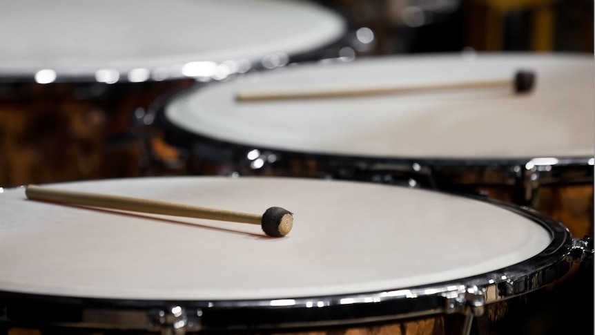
- length (the mallet at 337,92): 1 ft
